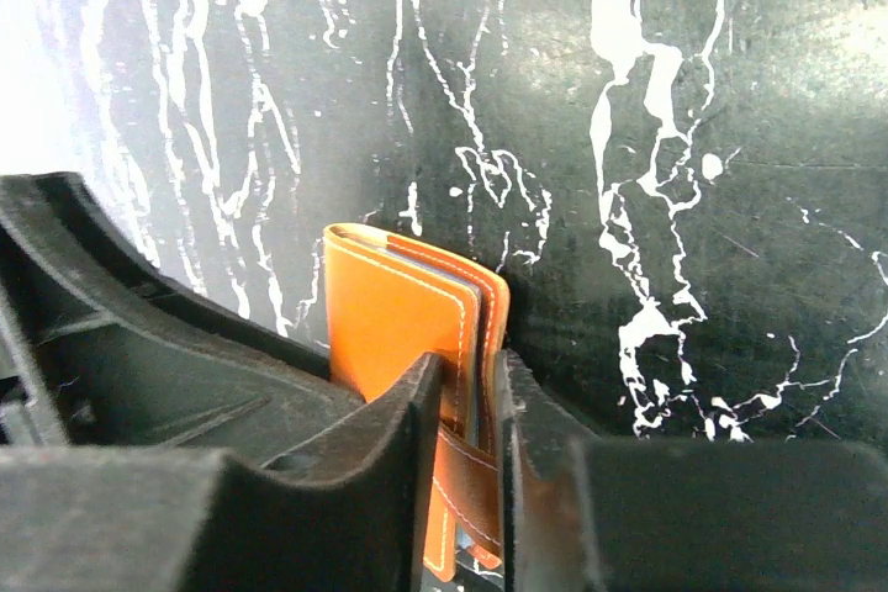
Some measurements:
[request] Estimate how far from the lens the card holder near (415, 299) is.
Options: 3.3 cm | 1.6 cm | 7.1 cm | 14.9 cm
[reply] 14.9 cm
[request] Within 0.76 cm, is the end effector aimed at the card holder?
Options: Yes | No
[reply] No
